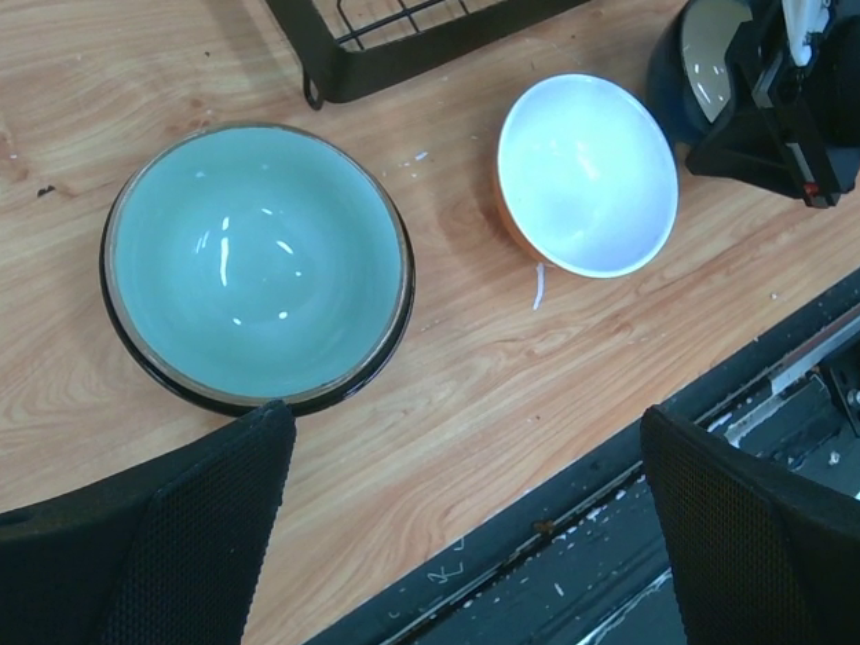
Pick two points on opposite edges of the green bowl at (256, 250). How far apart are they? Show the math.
Actual span ≈ 12.5 cm
Edge pixels: (101, 272), (413, 266)
Span in the image = sqrt((413 - 101)^2 + (272 - 266)^2) = 312 px
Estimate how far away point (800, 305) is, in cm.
46.2
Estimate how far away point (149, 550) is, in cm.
8.2
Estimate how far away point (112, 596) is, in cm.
7.3
